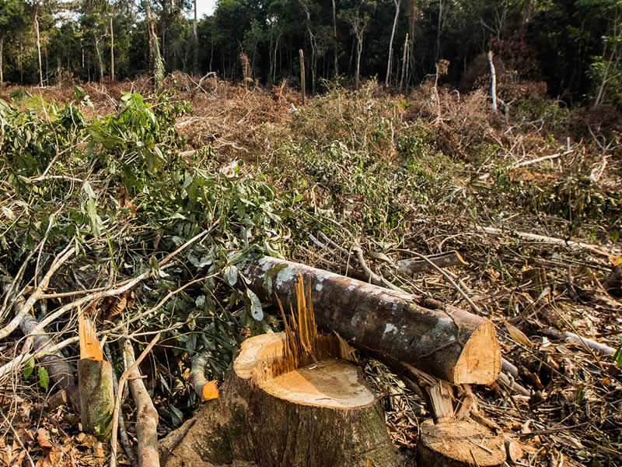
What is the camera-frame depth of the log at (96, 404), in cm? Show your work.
Edges: (97, 360), (101, 440)
Real size across the view ≈ 37.0 cm
Size in pixels = √((101 - 97)² + (440 - 360)²) = 80 px
Focal length ≈ 410 px
Distance from the camera = focal length · real size / size in pixels = 410 · 37.0 / 80 = 189.6 cm
